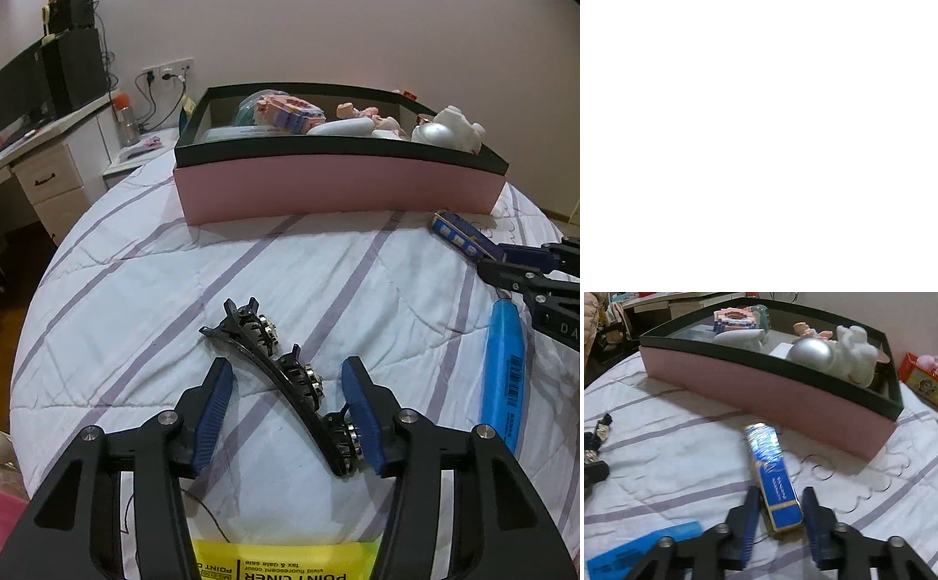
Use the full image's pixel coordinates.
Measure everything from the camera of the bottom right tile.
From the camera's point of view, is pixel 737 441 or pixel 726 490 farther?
pixel 737 441

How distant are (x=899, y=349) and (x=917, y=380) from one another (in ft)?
0.863

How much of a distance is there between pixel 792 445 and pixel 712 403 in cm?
8.5

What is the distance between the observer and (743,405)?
0.547 ft

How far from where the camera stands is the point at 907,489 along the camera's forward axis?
0.118 metres

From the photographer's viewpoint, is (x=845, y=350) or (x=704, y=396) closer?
(x=845, y=350)

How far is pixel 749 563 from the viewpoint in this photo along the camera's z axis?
9.1cm

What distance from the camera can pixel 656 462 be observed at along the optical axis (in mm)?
133

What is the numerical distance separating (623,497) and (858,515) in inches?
6.71

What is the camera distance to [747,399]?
0.160 metres

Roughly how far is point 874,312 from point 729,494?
1255 mm

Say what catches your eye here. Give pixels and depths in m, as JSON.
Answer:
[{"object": "red toy box", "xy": [925, 381], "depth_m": 0.723}]

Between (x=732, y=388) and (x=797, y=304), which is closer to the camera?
(x=732, y=388)

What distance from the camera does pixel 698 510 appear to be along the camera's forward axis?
4.39 inches

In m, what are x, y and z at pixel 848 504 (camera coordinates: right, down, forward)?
(0.059, 0.046, 0.114)

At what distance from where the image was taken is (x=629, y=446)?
0.461 feet

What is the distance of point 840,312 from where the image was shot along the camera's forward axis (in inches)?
36.88

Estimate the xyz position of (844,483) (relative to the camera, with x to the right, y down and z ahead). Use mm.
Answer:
(60, 34, 124)
